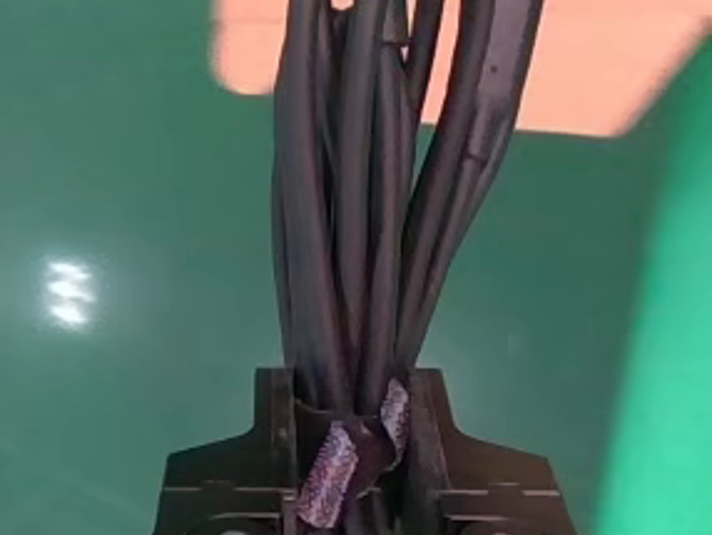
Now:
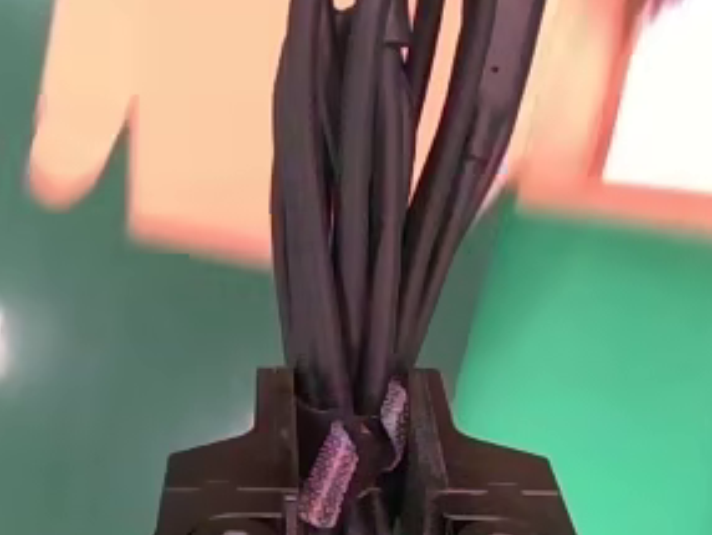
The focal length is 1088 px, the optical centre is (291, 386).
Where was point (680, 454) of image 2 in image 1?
out of view
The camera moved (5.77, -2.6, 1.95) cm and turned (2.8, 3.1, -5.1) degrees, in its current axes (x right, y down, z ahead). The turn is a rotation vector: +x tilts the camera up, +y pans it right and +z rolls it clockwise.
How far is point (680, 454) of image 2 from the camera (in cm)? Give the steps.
Match in image 1: out of view, so can't triangulate
Estimated depth ≈ 35.6 cm
